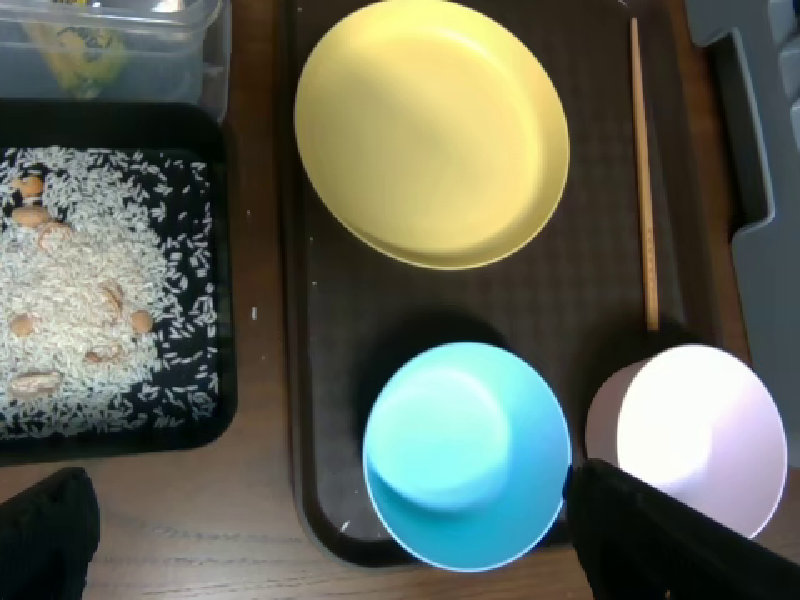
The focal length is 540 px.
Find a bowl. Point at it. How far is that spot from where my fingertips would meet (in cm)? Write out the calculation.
Where the fingertips would meet: pixel (322, 492), depth ≈ 9.5 cm
Bowl: pixel (465, 434), depth ≈ 32.7 cm
Forward = object depth − fingertip depth = 32.7 − 9.5 = 23.2 cm
Right of the fingertips ≈ 8.4 cm
Down from the fingertips ≈ 4.7 cm
Total distance = √(forward² + right² + down²) = √(23.2² + 8.4² + 4.7²) = 25.1 cm
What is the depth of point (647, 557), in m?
0.066
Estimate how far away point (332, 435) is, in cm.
32.1
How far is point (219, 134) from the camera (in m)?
0.305
